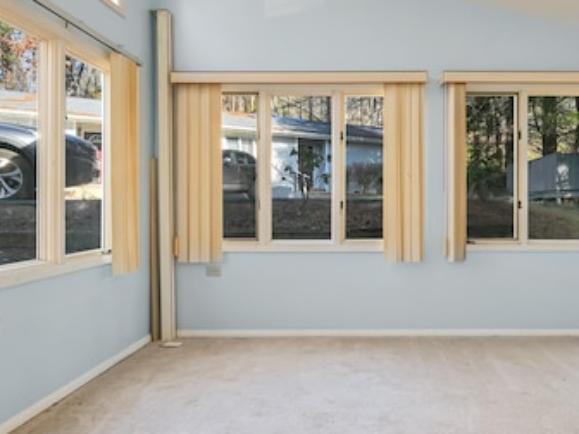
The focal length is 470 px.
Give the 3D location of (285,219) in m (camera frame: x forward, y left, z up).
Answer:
(4.31, 0.00, -0.02)

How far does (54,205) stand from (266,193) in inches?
66.9

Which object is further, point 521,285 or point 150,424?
point 521,285

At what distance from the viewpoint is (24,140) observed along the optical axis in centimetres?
297

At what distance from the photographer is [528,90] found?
3.89m

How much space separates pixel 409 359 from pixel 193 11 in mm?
3416

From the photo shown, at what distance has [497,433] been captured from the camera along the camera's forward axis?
7.60 feet

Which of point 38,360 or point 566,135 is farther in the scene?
point 566,135

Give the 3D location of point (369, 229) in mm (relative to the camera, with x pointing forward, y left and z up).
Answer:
(4215, -747, -113)

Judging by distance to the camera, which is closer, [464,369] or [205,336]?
[464,369]

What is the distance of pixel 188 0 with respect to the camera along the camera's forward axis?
4243mm

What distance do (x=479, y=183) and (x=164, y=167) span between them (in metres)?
2.75

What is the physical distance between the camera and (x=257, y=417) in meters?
2.70

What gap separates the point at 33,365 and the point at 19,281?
0.49 m

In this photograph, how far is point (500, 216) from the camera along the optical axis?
4.02 metres

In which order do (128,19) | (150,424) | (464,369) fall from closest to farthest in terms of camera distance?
(150,424)
(464,369)
(128,19)

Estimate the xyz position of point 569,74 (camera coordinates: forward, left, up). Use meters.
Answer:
(3.68, -2.40, 1.22)

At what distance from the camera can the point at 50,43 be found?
311cm

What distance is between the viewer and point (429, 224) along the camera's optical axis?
13.2ft

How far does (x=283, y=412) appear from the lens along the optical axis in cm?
274

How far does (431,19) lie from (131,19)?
2465mm

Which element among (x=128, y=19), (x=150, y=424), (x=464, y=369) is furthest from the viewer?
(x=128, y=19)

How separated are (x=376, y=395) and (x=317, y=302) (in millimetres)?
1384
